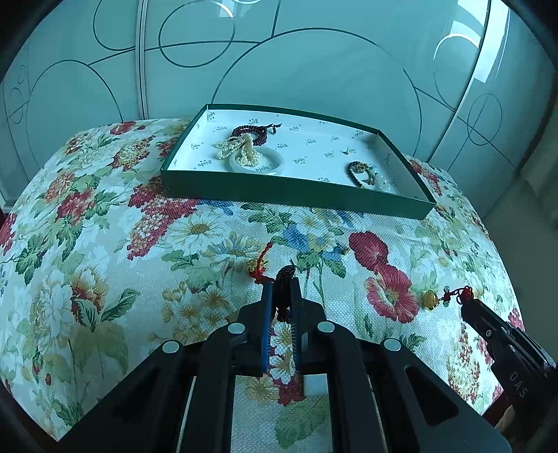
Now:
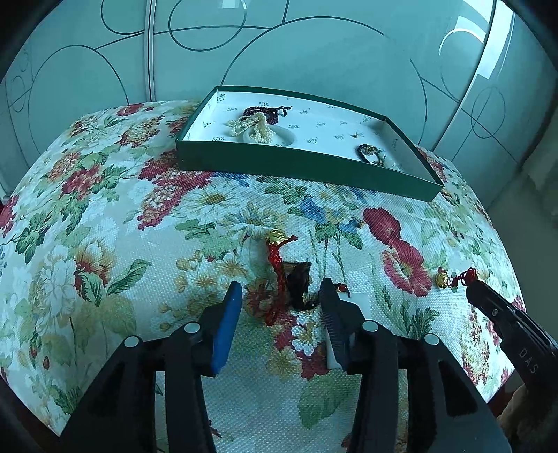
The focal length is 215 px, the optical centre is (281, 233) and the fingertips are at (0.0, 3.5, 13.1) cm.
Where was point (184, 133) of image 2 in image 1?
[170, 159]
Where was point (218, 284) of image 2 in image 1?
[200, 315]
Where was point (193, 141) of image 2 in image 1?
[177, 170]
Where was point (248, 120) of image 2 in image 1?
[235, 142]
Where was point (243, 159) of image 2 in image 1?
[227, 188]
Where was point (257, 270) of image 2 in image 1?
[238, 302]
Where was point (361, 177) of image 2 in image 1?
[349, 201]
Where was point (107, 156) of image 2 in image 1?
[99, 180]
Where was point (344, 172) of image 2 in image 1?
[330, 197]
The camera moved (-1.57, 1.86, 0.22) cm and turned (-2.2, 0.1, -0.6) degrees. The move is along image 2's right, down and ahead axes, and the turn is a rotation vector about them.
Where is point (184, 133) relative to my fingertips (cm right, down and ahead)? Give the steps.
Match in image 1: (170, 159)
Lens distortion: too large to triangulate
Depth by eye ≈ 18.7 cm
Right of the camera ≈ -10.0 cm
Down from the camera ≈ -10.2 cm
From the fingertips = (right, down, depth) − fingertips = (-10.0, -10.2, 18.7) − (0.0, 3.5, 13.1) = (-10.0, -13.7, 5.6) cm
Would closing now pinch that exact spot? no
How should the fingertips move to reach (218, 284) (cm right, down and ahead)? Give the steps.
Match in image 1: (200, 315)
Lens distortion: too large to triangulate
Depth by eye ≈ 13.9 cm
Right of the camera ≈ -4.3 cm
Down from the camera ≈ 3.5 cm
From the fingertips = (right, down, depth) − fingertips = (-4.3, 3.5, 13.9) − (0.0, 3.5, 13.1) = (-4.3, 0.0, 0.8) cm
Would closing now pinch that exact spot? maybe
